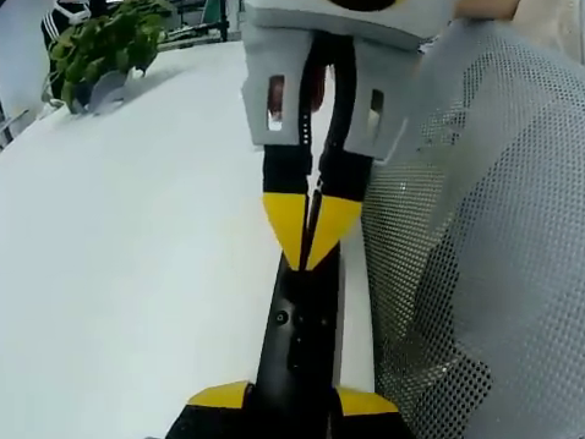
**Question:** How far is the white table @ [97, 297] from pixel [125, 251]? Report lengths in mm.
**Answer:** 45 mm

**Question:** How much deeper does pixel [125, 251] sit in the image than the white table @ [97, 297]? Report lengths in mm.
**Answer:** 31 mm

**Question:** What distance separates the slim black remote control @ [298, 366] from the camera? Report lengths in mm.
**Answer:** 109 mm

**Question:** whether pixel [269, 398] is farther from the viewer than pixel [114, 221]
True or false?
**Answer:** False

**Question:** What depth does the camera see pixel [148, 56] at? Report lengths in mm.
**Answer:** 496 mm

